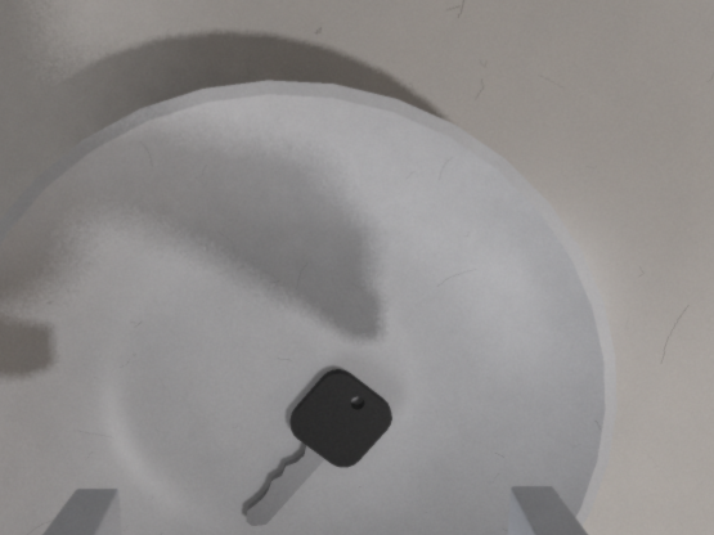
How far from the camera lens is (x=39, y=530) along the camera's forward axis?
192 mm

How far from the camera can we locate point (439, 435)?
0.709ft

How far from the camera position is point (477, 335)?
206 mm

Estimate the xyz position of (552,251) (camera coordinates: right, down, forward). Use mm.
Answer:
(47, -4, 180)

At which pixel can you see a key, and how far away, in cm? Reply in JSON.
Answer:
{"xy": [326, 436], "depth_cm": 21.0}

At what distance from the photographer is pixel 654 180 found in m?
0.21

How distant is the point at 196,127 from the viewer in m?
0.17

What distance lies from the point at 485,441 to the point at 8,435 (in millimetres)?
130

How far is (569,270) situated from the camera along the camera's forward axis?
180 mm

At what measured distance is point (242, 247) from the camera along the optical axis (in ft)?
0.65

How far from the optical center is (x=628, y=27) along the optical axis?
0.20 meters

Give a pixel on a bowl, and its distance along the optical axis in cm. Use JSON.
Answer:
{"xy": [229, 319], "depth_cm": 20.4}

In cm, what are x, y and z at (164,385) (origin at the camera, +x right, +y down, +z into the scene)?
(-5.5, 3.4, 20.7)
